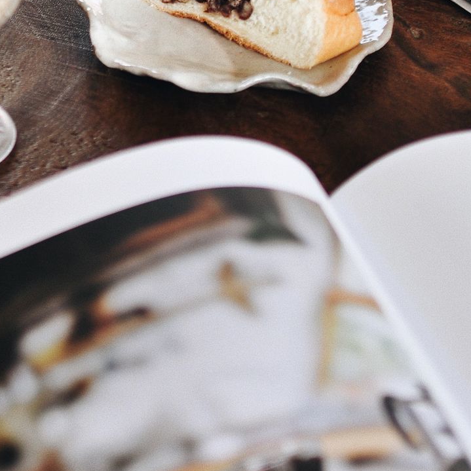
The estimated depth of the white ceramic plate from the camera is 0.640 m.
The nearer to the camera, of the spot at 152,44 and the spot at 98,403, is the spot at 98,403.
The camera is separated from the spot at 364,199 by 0.546 m.
Judging by eye, the spot at 115,78 is 0.617 m from the camera.
